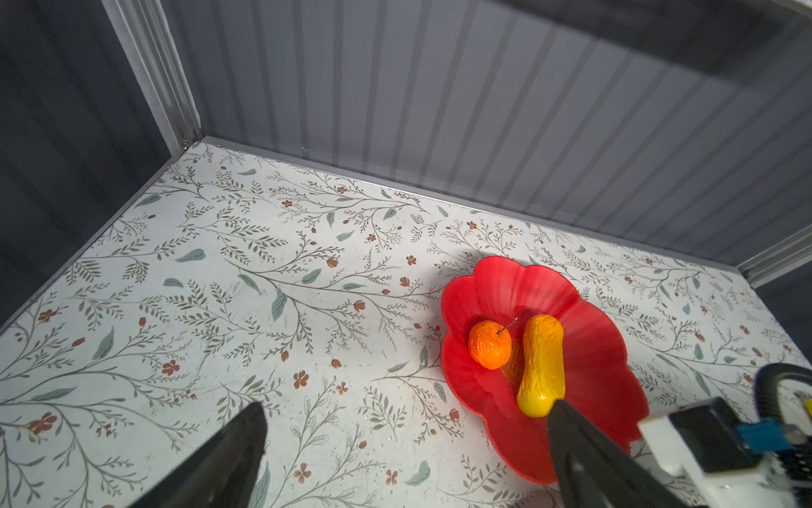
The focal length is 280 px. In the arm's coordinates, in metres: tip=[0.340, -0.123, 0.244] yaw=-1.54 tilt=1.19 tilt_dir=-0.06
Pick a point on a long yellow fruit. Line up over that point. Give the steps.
Long yellow fruit: at (542, 382)
Going straight down, the gripper lands at: (351, 479)
Gap right in the image ~ 0.196 m
Gap up in the image ~ 0.081 m
Image right, in the arm's axes = (cos(yaw), sin(yaw)) = (cos(-1.54), sin(-1.54)) = (0.031, -1.000)
Image up, in the arm's axes = (-sin(yaw), cos(yaw)) = (1.000, 0.031)
Move = gap right * image right + gap up * image up = 0.196 * (0.031, -1.000) + 0.081 * (1.000, 0.031) = (0.087, -0.193) m
Target = tip + move = (0.340, -0.123) + (0.087, -0.193) = (0.427, -0.316) m
Distance to move = sqrt(0.087**2 + (-0.193)**2) = 0.212 m
Lined up to begin with (within 0.02 m)? 0.212 >= 0.02, so no
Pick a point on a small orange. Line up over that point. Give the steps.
Small orange: at (489, 346)
Going straight down, the gripper lands at: (351, 479)
Gap right in the image ~ 0.140 m
Gap up in the image ~ 0.116 m
Image right, in the arm's axes = (cos(yaw), sin(yaw)) = (cos(-1.54), sin(-1.54)) = (0.031, -1.000)
Image up, in the arm's axes = (-sin(yaw), cos(yaw)) = (1.000, 0.031)
Move = gap right * image right + gap up * image up = 0.140 * (0.031, -1.000) + 0.116 * (1.000, 0.031) = (0.120, -0.136) m
Target = tip + move = (0.340, -0.123) + (0.120, -0.136) = (0.460, -0.259) m
Distance to move = sqrt(0.120**2 + (-0.136)**2) = 0.181 m
Lined up to begin with (within 0.02 m)? 0.181 >= 0.02, so no
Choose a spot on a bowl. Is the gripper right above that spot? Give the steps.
Bowl: at (508, 290)
Going straight down, the gripper lands at: (351, 479)
Gap right in the image ~ 0.196 m
Gap up in the image ~ 0.207 m
Image right, in the arm's axes = (cos(yaw), sin(yaw)) = (cos(-1.54), sin(-1.54)) = (0.031, -1.000)
Image up, in the arm's axes = (-sin(yaw), cos(yaw)) = (1.000, 0.031)
Move = gap right * image right + gap up * image up = 0.196 * (0.031, -1.000) + 0.207 * (1.000, 0.031) = (0.213, -0.190) m
Target = tip + move = (0.340, -0.123) + (0.213, -0.190) = (0.553, -0.313) m
Distance to move = sqrt(0.213**2 + (-0.190)**2) = 0.285 m
Lined up (within 0.02 m)? 0.285 >= 0.02, so no
